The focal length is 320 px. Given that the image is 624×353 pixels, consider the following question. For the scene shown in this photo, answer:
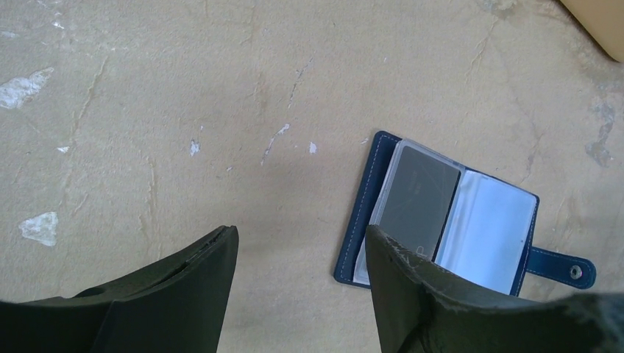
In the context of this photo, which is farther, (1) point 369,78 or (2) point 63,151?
(1) point 369,78

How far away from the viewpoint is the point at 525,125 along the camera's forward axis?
0.841 feet

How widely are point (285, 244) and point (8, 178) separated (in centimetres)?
14.6

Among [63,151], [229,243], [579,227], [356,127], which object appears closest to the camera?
[229,243]

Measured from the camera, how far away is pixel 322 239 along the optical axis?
20.5 cm

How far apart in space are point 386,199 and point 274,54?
0.379 ft

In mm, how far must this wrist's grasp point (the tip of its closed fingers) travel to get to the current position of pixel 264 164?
62

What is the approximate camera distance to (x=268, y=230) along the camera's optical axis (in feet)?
0.638

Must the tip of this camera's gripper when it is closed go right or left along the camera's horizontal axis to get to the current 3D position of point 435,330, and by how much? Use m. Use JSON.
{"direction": "right", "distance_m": 0.032}

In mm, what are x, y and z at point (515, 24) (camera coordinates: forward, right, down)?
(253, 160, -125)

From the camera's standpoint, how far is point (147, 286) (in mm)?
75

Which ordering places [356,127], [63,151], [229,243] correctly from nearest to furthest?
[229,243] → [63,151] → [356,127]

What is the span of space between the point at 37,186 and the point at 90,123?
41 millimetres

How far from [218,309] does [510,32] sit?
0.287 metres

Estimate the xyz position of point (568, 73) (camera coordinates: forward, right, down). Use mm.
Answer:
(271, 218, -92)

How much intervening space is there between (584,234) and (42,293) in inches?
15.62

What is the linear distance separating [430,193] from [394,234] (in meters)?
0.038

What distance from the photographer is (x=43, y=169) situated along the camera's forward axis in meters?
0.159

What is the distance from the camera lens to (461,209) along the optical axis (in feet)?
0.735

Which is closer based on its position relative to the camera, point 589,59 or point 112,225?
point 112,225

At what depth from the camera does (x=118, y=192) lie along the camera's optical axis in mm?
170

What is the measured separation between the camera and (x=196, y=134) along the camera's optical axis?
7.14 inches

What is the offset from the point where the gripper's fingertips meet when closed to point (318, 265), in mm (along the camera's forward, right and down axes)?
(56, 9, 30)

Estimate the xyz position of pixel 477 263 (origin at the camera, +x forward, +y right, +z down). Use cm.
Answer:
(22.9, 11.7, 6.1)

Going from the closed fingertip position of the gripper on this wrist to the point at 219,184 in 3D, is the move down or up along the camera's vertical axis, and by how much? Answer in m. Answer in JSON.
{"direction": "up", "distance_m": 0.022}

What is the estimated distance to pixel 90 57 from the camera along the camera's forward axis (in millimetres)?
165

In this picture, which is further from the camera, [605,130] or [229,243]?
[605,130]
